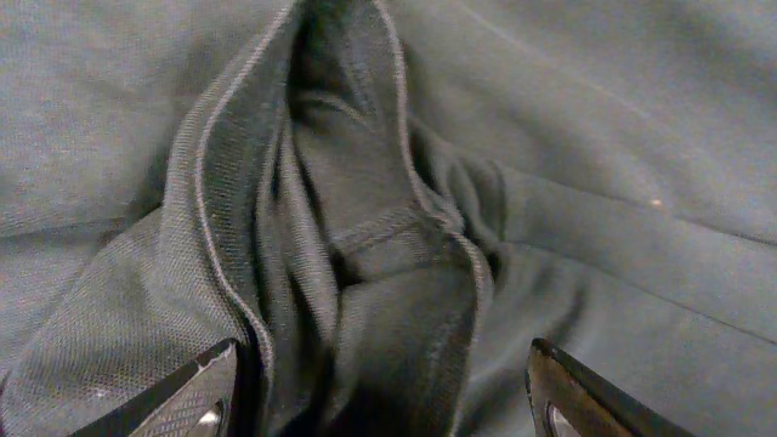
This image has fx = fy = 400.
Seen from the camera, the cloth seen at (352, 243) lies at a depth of 130 mm.
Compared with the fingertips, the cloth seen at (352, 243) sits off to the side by 11 mm left.
